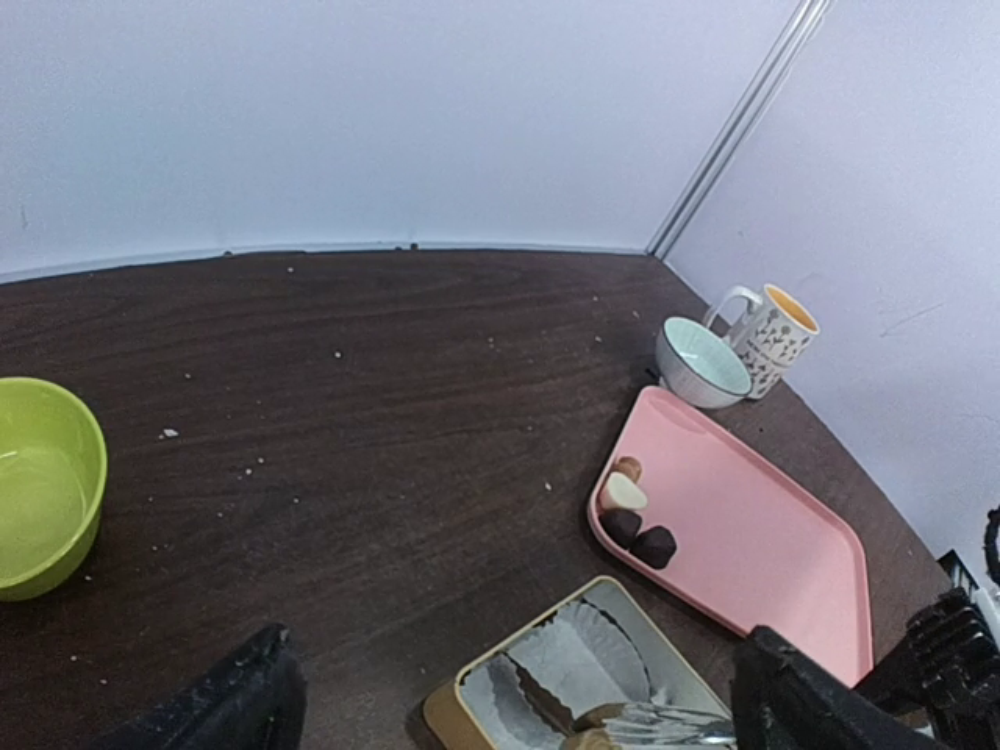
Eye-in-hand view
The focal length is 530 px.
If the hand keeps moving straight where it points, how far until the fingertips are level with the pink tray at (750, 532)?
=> 0.272 m forward.
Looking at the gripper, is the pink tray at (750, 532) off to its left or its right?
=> Hmm, right.
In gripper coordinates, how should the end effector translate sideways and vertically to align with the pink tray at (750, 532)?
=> Move the gripper 0.205 m right and 0.201 m down.
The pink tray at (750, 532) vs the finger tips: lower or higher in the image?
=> The pink tray at (750, 532) is higher in the image.
